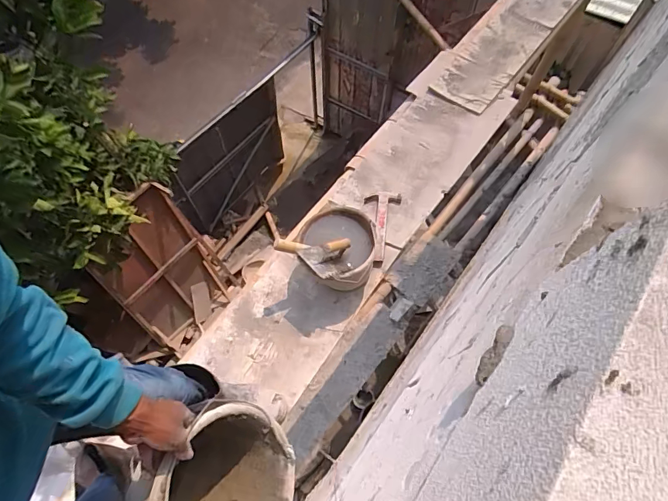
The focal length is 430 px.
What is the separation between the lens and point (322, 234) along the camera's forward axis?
1269 millimetres

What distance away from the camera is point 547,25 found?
1778mm

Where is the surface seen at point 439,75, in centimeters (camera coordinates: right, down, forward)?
(40.7, -67.5, 165.5)

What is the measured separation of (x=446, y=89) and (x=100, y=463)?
5.186ft

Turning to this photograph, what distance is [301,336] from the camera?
1235 millimetres

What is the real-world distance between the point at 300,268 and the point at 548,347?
42.92 inches

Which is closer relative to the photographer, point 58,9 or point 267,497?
point 267,497

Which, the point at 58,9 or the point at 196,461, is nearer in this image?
the point at 196,461

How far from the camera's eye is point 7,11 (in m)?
1.71

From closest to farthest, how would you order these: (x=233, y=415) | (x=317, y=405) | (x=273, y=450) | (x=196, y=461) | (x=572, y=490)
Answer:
(x=572, y=490)
(x=233, y=415)
(x=273, y=450)
(x=196, y=461)
(x=317, y=405)

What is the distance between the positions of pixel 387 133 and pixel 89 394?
1.37 metres

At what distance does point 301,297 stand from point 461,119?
35.76 inches

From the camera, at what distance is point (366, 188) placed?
146.6 centimetres

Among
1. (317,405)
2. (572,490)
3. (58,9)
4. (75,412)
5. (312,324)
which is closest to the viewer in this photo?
(572,490)

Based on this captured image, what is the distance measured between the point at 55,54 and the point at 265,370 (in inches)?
68.27

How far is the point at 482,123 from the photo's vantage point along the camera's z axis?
159.3cm

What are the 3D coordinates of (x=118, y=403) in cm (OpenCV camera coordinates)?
(-24.6, 17.4, 48.9)

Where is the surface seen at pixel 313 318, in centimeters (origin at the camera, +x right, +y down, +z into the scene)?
(-6.0, 19.7, 124.9)

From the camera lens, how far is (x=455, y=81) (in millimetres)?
1660

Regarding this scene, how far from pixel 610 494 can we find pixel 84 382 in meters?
0.48

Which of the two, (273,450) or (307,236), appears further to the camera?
(307,236)

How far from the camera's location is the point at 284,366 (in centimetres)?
118.9

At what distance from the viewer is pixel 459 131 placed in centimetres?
161.7
